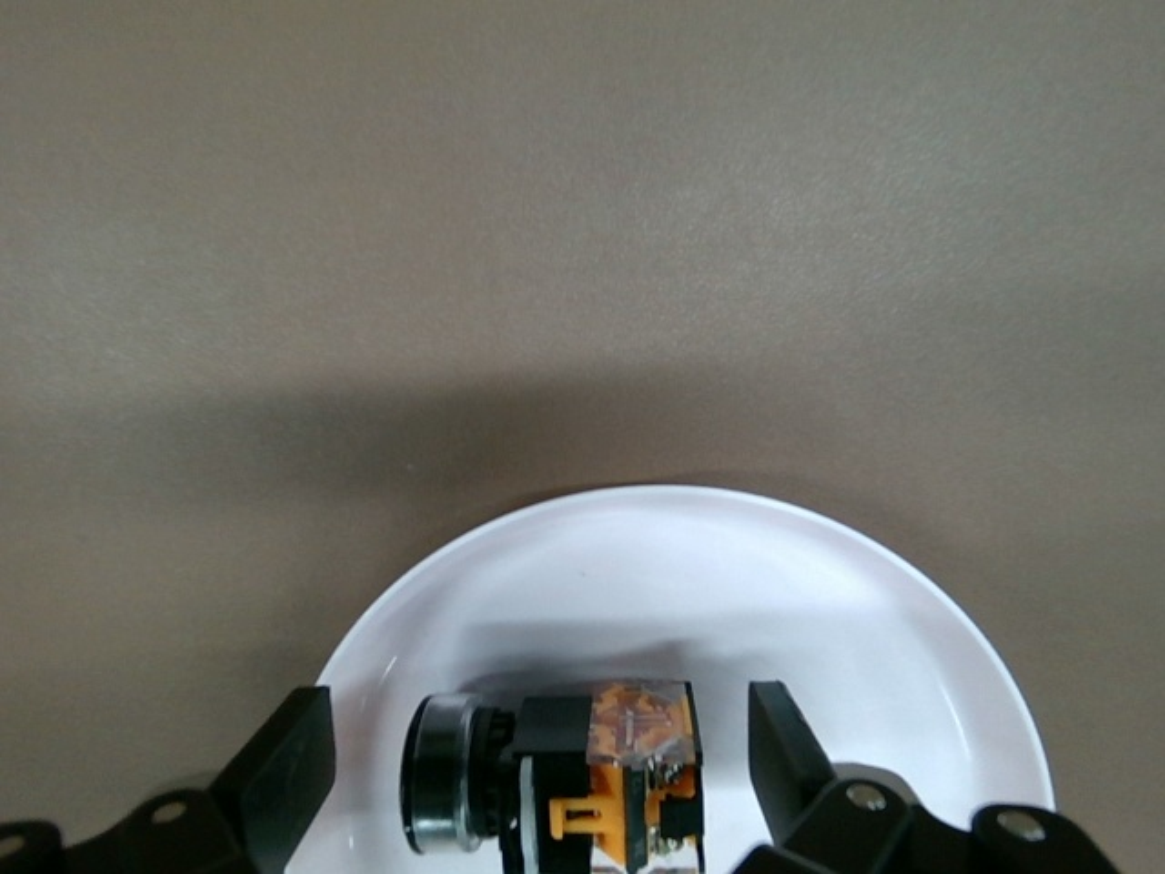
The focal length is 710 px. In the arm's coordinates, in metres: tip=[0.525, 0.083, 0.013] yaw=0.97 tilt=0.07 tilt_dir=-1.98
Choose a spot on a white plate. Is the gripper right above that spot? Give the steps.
White plate: at (729, 547)
Spot straight below the gripper: (548, 664)
Gap right in the image ≈ 0.044 m
Gap up in the image ≈ 0.033 m
Image right, in the arm's axes = (cos(yaw), sin(yaw)) = (cos(0.97), sin(0.97)) = (0.565, 0.825)
Image up, in the arm's axes = (-sin(yaw), cos(yaw)) = (-0.825, 0.565)
Move = gap right × image right + gap up × image up = 0.044 × (0.565, 0.825) + 0.033 × (-0.825, 0.565) = (-0.002, 0.055) m
Goal = tip + move = (0.525, 0.083) + (-0.002, 0.055) = (0.523, 0.138) m
Length of the move = √((-0.002)² + 0.055²) = 0.055 m
Lined up (within 0.02 m)? 0.055 ≥ 0.02, so no
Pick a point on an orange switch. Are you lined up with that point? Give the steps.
Orange switch: at (556, 780)
Spot straight below the gripper: (548, 664)
Gap right in the image ≈ 0.004 m
Gap up in the image ≈ -0.012 m
Image right, in the arm's axes = (cos(yaw), sin(yaw)) = (cos(0.97), sin(0.97)) = (0.565, 0.825)
Image up, in the arm's axes = (-sin(yaw), cos(yaw)) = (-0.825, 0.565)
Move = gap right × image right + gap up × image up = 0.004 × (0.565, 0.825) + (-0.012) × (-0.825, 0.565) = (0.012, -0.003) m
Goal = tip + move = (0.525, 0.083) + (0.012, -0.003) = (0.537, 0.080) m
Length of the move = √(0.012² + (-0.003)²) = 0.012 m
Lined up (within 0.02 m)? 0.012 < 0.02, so yes
